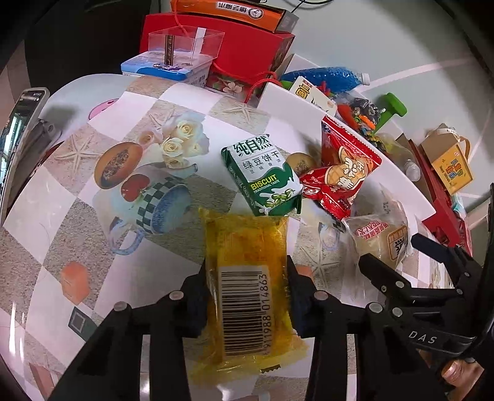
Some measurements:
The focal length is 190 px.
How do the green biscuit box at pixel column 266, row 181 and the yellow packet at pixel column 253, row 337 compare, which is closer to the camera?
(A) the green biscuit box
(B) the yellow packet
(B)

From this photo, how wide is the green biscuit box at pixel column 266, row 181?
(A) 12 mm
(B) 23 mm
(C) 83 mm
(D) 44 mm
(D)

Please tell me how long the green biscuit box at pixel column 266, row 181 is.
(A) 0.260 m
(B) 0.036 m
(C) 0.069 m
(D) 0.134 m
(C)

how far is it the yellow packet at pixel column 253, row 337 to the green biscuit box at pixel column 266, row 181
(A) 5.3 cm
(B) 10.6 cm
(B)

